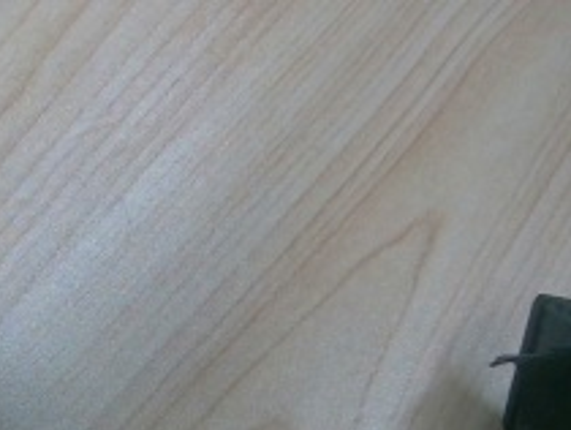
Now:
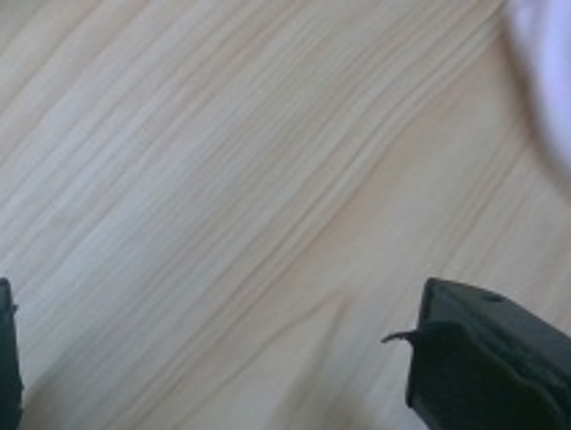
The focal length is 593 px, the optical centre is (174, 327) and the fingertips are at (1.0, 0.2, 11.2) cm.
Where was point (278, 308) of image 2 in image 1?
[360, 237]
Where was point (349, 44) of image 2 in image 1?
out of view
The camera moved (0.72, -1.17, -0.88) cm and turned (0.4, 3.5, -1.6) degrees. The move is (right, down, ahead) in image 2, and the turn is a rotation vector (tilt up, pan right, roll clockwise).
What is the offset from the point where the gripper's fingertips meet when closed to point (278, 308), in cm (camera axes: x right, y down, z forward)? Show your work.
In image 1: (360, 237)
Lens distortion: small
With the camera's turn undone = (360, 237) rotated by (-0.4, -3.5, 1.6) degrees = (323, 247)
Shift in y = 247 - 308 = -61 px
Pixels from centre = 247 - 327 = -80 px
Depth = (focal length * move down - pixels from centre * move ahead) / shift = (593 * (-1.17) - (-80) * (-0.88)) / (-61) = (-693.81 - 70.4) / (-61) = -764.21 / (-61) = 12.5 cm
Right of the camera = (x - centre x) * depth / focal length = (278 - 174) * 12.5 / 593 = 2.2 cm
Down from the camera = (y - centre y) * depth / focal length = (308 - 327) * 12.5 / 593 = -0.4 cm
Offset = (right, down, depth) - fingertips = (2.2, -0.4, 12.5) - (1.0, 0.2, 11.2) = (1.2, -0.6, 1.3) cm
Between the fingers? maybe
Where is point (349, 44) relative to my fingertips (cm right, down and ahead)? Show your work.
In image 1: out of view, so can't triangulate
Depth by eye ≈ 15.1 cm
Right of the camera = (x - centre x) * depth / focal length = (349 - 174) * 15.1 / 593 = 4.5 cm
Down from the camera = (y - centre y) * depth / focal length = (44 - 327) * 15.1 / 593 = -7.2 cm
Offset = (right, down, depth) - fingertips = (4.5, -7.2, 15.1) - (1.0, 0.2, 11.2) = (3.5, -7.4, 3.9) cm
Between the fingers? no
